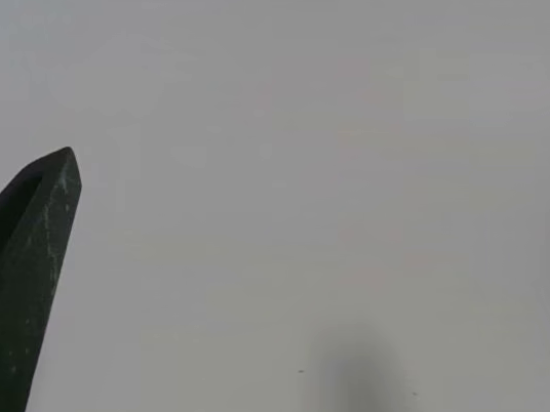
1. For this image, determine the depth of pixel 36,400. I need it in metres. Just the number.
0.198
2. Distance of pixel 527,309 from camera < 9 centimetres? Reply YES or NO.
NO
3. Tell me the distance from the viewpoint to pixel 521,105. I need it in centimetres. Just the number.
26.5
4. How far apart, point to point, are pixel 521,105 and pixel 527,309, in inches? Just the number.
3.9
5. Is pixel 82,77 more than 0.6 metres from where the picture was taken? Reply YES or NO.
NO
